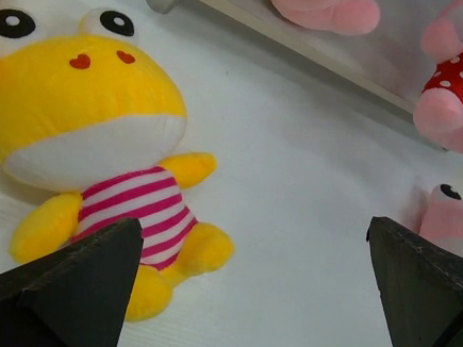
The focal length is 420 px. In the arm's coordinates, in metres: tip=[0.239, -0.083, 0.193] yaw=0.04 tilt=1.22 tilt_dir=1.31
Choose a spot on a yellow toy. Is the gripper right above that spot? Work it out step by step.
Yellow toy: at (84, 115)
Spot straight below the gripper: (98, 250)
Offset right in the picture ≈ -0.036 m
Offset up in the picture ≈ 0.067 m
Picture right, in the arm's axes = (cos(yaw), sin(yaw)) = (cos(0.04), sin(0.04)) = (0.999, 0.040)
Picture up, in the arm's axes = (-sin(yaw), cos(yaw)) = (-0.040, 0.999)
Move = offset right × picture right + offset up × picture up = -0.036 × (0.999, 0.040) + 0.067 × (-0.040, 0.999) = (-0.039, 0.065) m
New position = tip + move = (0.239, -0.083) + (-0.039, 0.065) = (0.200, -0.018) m
Length of the move = √((-0.039)² + 0.065²) = 0.076 m
Lined up (within 0.02 m)? 0.076 ≥ 0.02, so no
